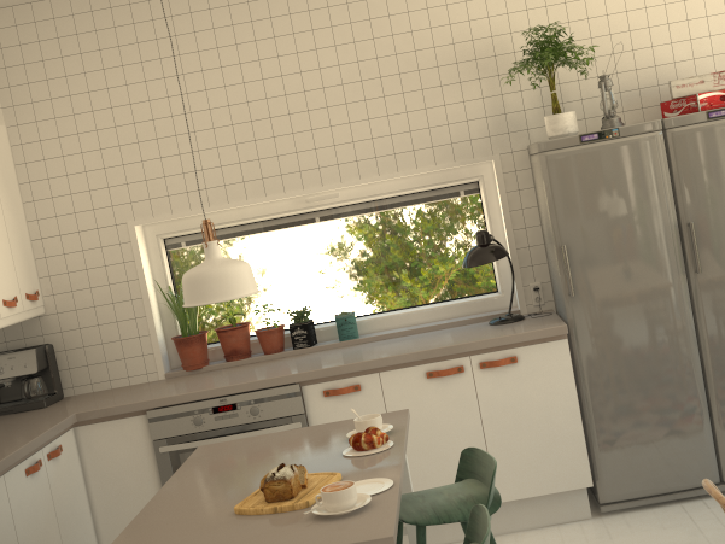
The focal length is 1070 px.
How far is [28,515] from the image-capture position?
171 inches

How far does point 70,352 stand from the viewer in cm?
553

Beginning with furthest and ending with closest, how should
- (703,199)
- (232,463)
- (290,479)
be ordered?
(703,199)
(232,463)
(290,479)

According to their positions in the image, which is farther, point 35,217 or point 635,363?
point 35,217

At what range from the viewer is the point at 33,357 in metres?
5.32

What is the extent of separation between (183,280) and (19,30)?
2840 mm

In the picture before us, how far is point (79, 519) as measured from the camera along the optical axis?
15.9 feet

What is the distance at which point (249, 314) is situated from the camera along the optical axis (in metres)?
5.63

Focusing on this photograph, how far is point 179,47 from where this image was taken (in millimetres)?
5362

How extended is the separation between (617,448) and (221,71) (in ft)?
8.67

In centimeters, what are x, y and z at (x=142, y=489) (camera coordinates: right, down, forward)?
(-101, 100, 499)

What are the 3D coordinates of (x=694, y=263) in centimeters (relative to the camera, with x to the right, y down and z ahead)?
(150, -4, 477)

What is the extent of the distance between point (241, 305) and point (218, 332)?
0.75ft

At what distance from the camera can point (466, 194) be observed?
550cm

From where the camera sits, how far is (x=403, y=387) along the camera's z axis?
487 centimetres

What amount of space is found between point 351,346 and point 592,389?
1.24 metres

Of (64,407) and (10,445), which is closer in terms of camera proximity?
(10,445)

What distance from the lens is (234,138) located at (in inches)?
212

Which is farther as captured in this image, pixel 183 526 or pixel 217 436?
pixel 217 436

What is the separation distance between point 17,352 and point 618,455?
2.93m

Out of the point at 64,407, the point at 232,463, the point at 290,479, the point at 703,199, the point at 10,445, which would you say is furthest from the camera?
the point at 64,407

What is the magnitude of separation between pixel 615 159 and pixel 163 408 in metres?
2.33

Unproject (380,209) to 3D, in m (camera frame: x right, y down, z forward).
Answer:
(0.10, -0.32, 5.54)
